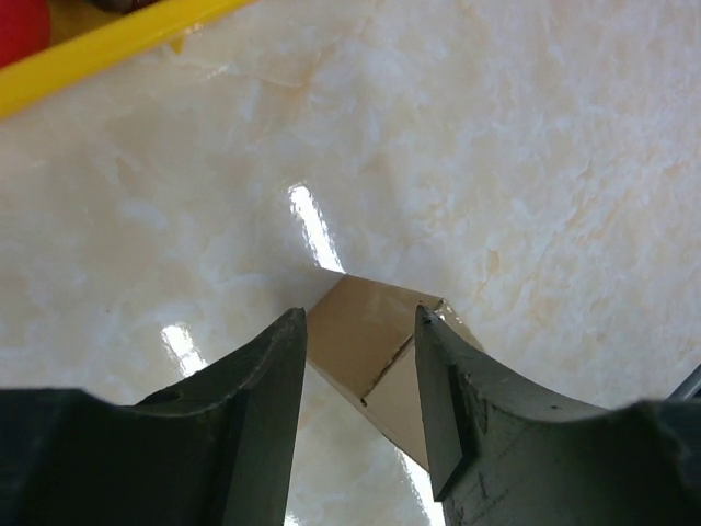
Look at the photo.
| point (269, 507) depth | 9cm. |
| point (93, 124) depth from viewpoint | 21cm. |
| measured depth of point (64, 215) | 21cm. |
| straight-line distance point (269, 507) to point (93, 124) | 21cm. |
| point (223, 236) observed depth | 25cm. |
